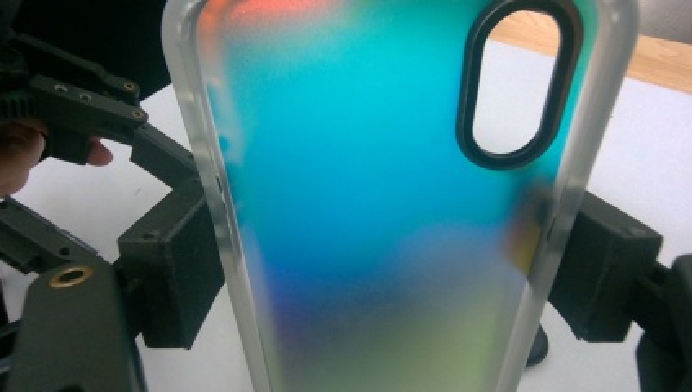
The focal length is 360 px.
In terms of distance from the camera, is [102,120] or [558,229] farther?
[102,120]

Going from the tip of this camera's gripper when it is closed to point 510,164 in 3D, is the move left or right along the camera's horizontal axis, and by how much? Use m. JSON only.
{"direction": "right", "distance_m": 0.024}

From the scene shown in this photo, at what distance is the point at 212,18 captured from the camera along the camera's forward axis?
2.40 inches

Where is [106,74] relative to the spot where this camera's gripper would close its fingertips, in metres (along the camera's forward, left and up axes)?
(0.081, 0.140, 0.073)

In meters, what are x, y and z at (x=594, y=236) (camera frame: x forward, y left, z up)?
(0.074, -0.052, -0.008)

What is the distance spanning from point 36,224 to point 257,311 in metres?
0.100

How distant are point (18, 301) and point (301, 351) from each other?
32.0cm

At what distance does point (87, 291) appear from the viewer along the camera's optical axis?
0.205 ft

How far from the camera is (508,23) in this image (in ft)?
1.380

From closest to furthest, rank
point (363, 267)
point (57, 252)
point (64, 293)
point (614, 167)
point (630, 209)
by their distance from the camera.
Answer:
point (64, 293), point (363, 267), point (57, 252), point (630, 209), point (614, 167)

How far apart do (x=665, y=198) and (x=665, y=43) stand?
8.59 inches

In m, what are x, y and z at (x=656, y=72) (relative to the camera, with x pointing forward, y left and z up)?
(0.325, -0.287, 0.113)

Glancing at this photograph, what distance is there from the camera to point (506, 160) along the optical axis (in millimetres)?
71

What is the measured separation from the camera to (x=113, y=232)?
311mm

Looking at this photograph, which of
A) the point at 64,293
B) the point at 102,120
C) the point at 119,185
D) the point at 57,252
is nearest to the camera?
the point at 64,293

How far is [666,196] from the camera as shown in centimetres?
23.0

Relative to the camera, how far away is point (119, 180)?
1.159ft

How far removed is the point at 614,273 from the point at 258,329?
0.083 m

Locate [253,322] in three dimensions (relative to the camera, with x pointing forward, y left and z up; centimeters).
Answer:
(9.2, 2.4, -3.3)

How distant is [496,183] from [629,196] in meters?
0.227

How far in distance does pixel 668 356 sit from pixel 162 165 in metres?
0.208

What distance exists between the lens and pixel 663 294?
67mm

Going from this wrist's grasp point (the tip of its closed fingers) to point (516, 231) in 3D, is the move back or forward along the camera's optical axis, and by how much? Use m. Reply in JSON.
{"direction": "back", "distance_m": 0.035}

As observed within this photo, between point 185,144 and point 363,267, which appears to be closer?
point 363,267

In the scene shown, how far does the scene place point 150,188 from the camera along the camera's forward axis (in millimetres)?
336

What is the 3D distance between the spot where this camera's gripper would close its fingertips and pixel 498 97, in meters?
0.261
